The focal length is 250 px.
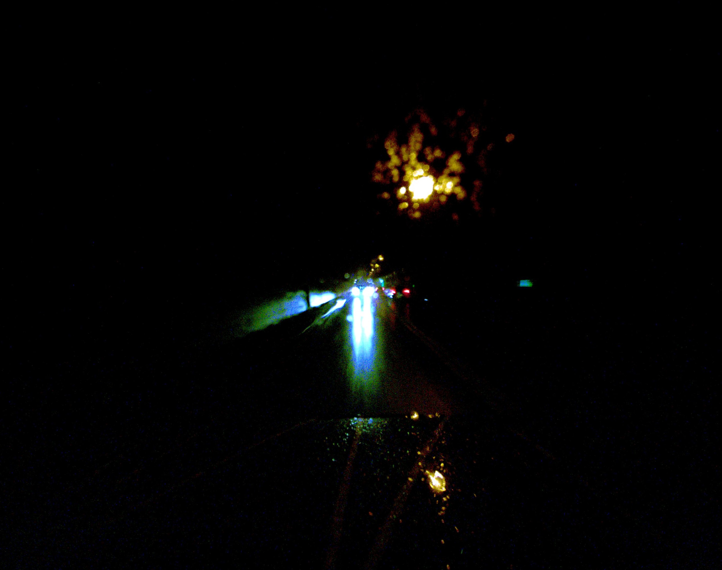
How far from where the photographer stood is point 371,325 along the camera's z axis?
10.3m

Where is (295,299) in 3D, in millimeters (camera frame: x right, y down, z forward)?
(-3463, 607, 13021)

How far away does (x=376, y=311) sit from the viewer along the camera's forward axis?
15991 millimetres

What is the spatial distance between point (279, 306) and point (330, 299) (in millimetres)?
14326

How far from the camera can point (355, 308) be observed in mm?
18600

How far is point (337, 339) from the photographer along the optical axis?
7.93 meters

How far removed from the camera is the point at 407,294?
22.6 m

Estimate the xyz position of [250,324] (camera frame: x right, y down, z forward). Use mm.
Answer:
(-3326, 1100, 7521)

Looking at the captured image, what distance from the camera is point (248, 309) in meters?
7.56

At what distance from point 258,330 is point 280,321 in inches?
85.9

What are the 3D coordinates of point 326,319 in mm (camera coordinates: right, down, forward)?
(-1829, 1605, 13073)

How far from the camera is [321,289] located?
20533 millimetres

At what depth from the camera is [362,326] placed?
10144mm

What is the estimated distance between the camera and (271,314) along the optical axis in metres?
9.33
